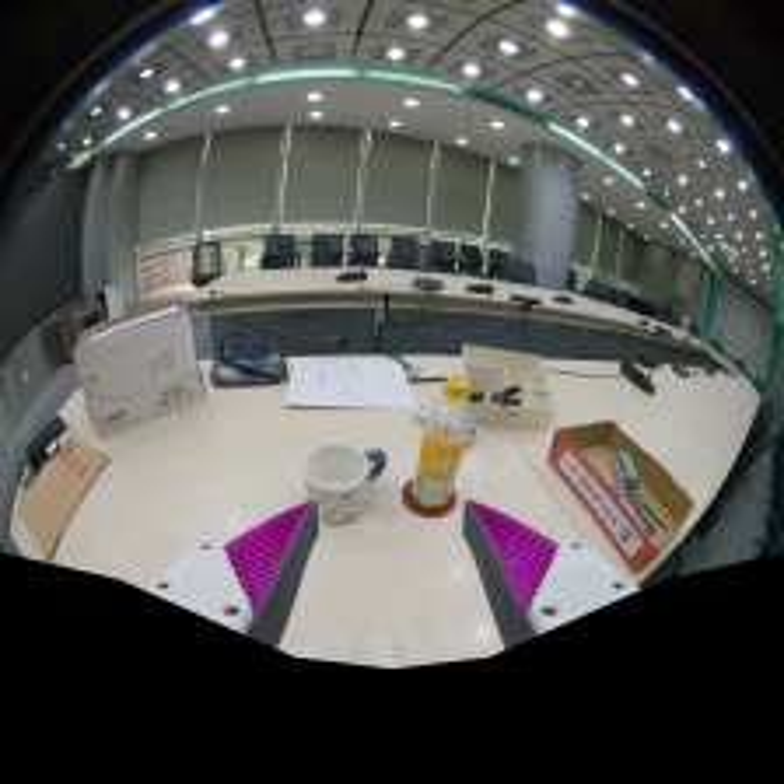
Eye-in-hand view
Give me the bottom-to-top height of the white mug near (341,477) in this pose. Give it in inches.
3.3 inches
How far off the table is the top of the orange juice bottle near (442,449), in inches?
8.4 inches
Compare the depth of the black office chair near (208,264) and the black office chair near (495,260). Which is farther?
The black office chair near (495,260)
